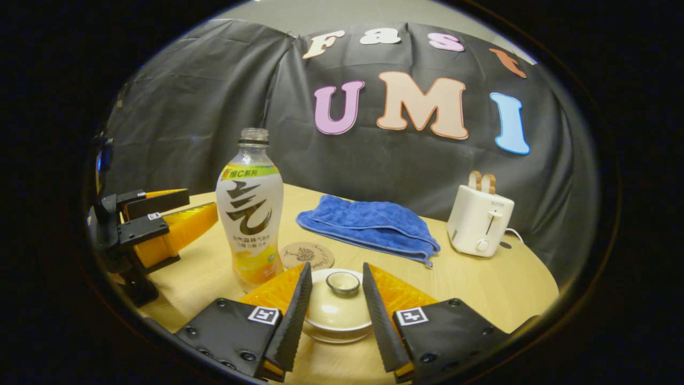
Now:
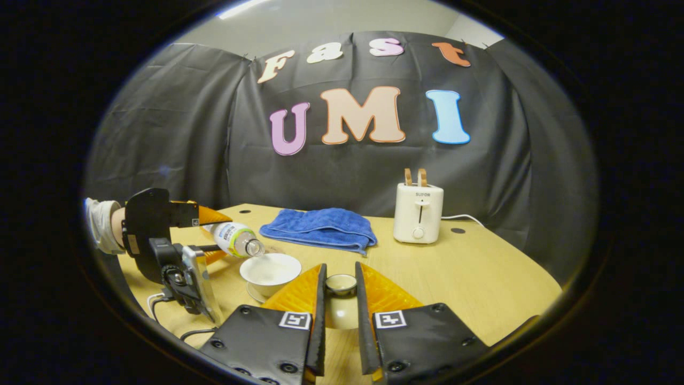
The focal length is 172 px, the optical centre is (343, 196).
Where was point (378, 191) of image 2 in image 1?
[431, 189]
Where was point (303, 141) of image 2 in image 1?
[352, 121]
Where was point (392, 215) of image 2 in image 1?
[445, 218]
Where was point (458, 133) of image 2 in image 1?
[520, 143]
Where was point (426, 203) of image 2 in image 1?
[499, 215]
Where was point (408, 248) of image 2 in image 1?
[466, 260]
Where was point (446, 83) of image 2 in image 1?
[508, 89]
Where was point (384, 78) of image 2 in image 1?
[447, 70]
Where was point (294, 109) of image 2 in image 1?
[345, 86]
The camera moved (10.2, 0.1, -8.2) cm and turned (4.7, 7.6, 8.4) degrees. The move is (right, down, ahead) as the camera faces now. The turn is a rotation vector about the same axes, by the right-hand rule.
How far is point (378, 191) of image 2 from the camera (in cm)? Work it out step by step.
Match in image 1: (431, 189)
Lens distortion: too large to triangulate
Depth ≈ 72.3 cm
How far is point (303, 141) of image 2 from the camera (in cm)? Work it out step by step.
Match in image 1: (352, 121)
Lens distortion: too large to triangulate
Depth ≈ 80.8 cm
